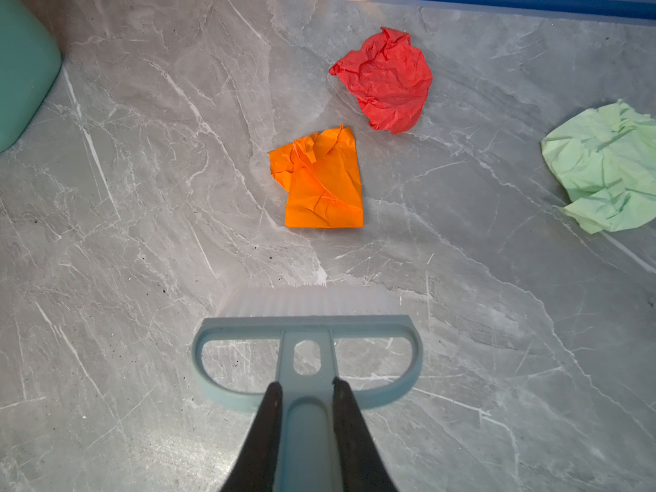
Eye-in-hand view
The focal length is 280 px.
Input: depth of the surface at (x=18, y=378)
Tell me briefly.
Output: Around 253 mm.
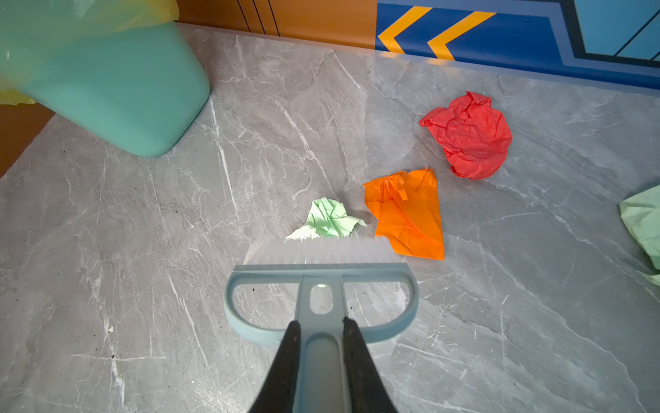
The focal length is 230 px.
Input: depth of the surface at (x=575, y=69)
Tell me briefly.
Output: Around 333 mm.
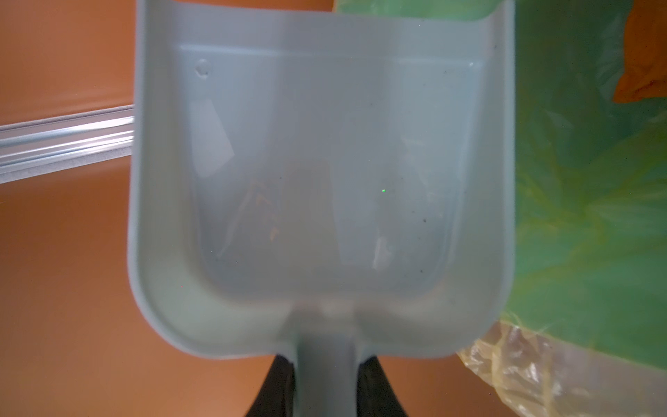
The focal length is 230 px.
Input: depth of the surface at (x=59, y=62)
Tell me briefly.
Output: Around 262 mm.
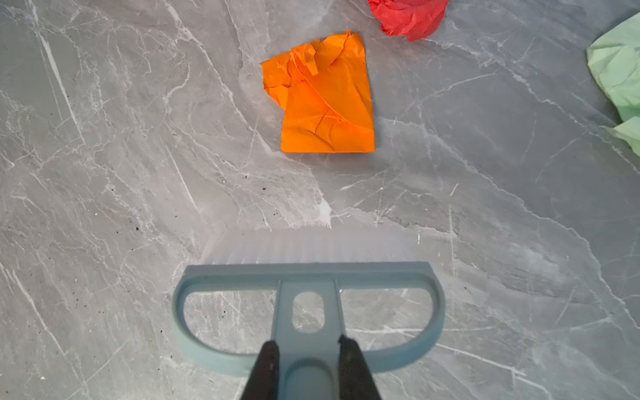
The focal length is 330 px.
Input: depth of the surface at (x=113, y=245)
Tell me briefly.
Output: Around 274 mm.
